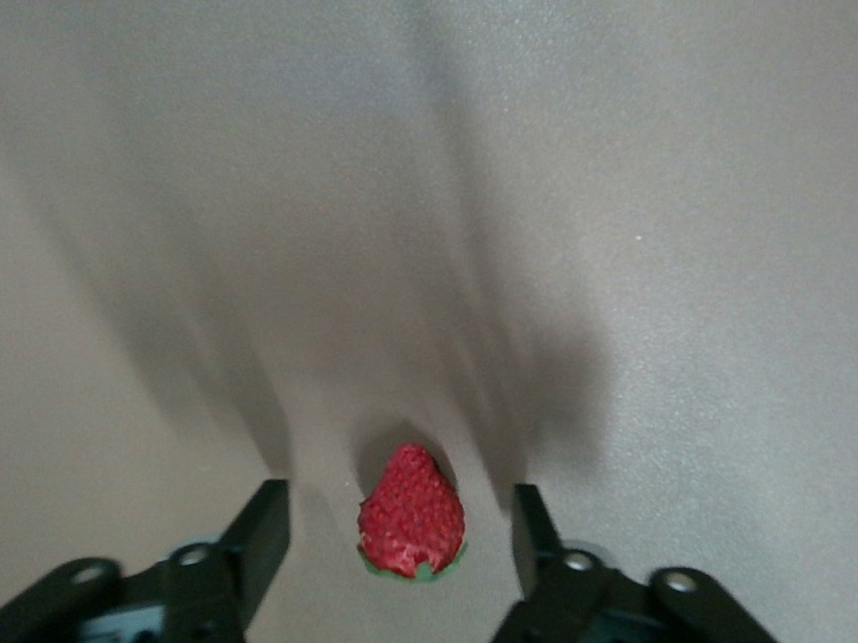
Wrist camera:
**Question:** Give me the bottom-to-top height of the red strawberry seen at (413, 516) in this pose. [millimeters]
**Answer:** 20 millimetres.

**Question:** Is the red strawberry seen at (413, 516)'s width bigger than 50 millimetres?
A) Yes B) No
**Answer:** B) No

